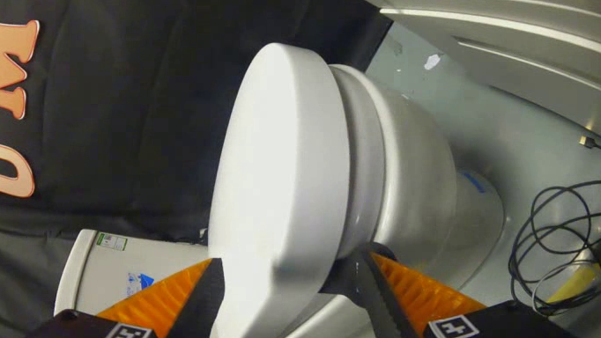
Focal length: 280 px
[INFO] farther from viewpoint the seat at (365, 148) vs the pale floor at (510, 121): the pale floor
[INFO] the tank at (118, 267) range from camera: 0.458 meters
[INFO] additional distance the spot at (189, 33) beyond the spot at (170, 259): 0.308 meters
